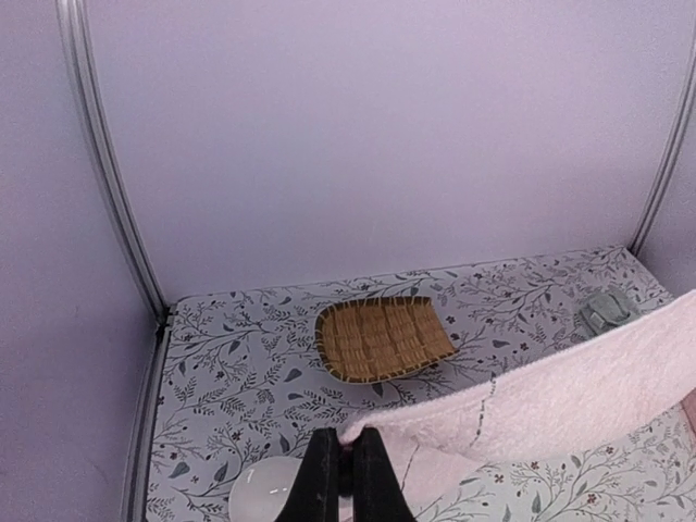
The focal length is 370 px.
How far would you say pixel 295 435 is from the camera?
0.468 meters

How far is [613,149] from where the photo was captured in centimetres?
63.9

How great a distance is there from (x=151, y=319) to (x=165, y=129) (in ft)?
1.231

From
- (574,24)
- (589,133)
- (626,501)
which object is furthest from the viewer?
(589,133)

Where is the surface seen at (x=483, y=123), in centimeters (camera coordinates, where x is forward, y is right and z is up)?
(57.3, 23.6, 22.5)

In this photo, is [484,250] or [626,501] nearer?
[626,501]

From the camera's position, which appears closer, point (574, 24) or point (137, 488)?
point (137, 488)

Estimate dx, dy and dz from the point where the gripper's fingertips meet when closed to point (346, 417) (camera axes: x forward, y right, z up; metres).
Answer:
(0.398, 0.002, -0.177)

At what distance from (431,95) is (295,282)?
16.56 inches

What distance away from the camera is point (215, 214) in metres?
0.597

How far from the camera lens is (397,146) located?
580 millimetres

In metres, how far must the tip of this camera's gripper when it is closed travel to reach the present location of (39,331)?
0.416

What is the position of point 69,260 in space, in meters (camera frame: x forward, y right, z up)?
(0.399, -0.366, -0.006)

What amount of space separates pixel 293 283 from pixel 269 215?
0.515 feet

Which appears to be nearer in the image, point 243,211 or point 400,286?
point 243,211

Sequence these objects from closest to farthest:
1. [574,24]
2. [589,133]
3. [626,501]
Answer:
[626,501] → [574,24] → [589,133]

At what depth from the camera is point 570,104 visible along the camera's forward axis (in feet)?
1.866

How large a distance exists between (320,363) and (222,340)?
17.5 centimetres

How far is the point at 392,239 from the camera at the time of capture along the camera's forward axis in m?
0.690

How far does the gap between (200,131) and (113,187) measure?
173mm

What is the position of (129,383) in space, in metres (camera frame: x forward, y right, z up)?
(0.522, -0.357, -0.212)

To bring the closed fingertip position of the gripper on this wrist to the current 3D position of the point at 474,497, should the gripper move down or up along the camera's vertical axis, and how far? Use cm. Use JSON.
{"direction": "down", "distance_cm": 25.7}

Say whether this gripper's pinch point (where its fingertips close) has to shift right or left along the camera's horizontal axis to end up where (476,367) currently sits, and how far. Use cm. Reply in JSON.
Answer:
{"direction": "right", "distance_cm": 21.2}

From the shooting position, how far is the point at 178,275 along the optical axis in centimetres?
65.8

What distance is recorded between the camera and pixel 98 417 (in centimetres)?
40.5

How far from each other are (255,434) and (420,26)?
630 mm

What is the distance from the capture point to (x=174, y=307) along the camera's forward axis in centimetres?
68.5
